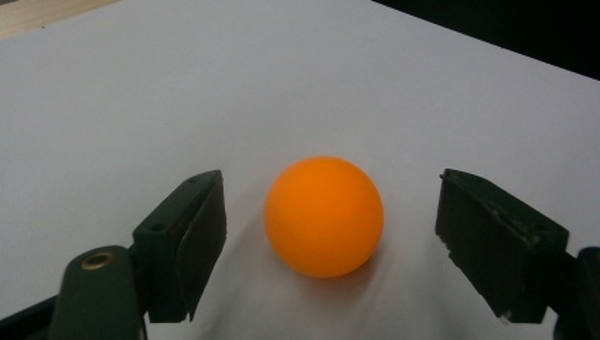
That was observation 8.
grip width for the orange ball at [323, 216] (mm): 36
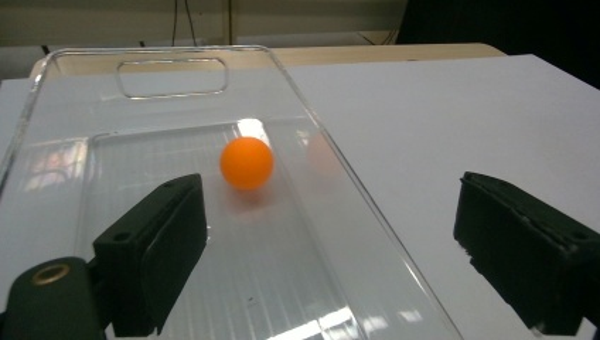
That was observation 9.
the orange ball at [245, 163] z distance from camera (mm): 222
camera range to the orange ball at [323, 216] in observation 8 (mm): 87
